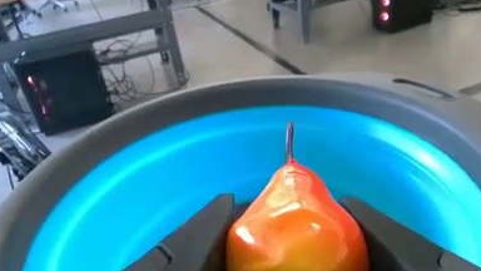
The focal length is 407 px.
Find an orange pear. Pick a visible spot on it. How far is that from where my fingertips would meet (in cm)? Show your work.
Where the fingertips would meet: pixel (285, 220), depth ≈ 11.0 cm
Orange pear: pixel (297, 240), depth ≈ 8.3 cm
Ahead = object depth − fingertip depth = 8.3 − 11.0 = -2.7 cm
Right of the fingertips ≈ 0.0 cm
Down from the fingertips ≈ 0.0 cm
Straight-line distance = √(ahead² + right² + down²) = √((-2.7)² + 0.0² + 0.0²) = 2.7 cm
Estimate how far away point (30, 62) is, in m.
2.486
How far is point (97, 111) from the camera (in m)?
2.753
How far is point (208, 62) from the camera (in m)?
3.504
